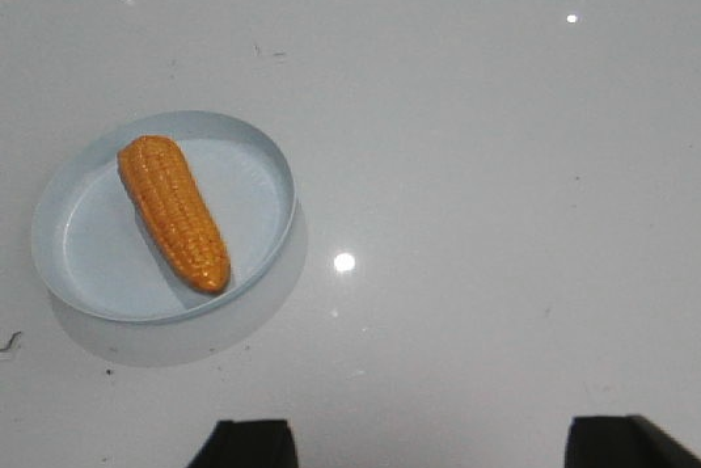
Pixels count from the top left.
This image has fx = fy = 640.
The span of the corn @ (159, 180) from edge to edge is 4.0 cm.
